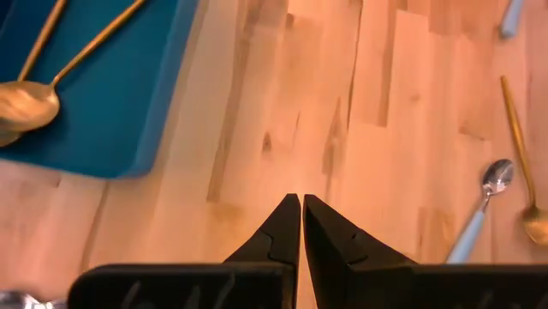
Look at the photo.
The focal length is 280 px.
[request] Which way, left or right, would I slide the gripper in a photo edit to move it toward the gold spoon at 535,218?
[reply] Right.
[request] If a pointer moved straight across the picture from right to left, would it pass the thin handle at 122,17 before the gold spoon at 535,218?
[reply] No.
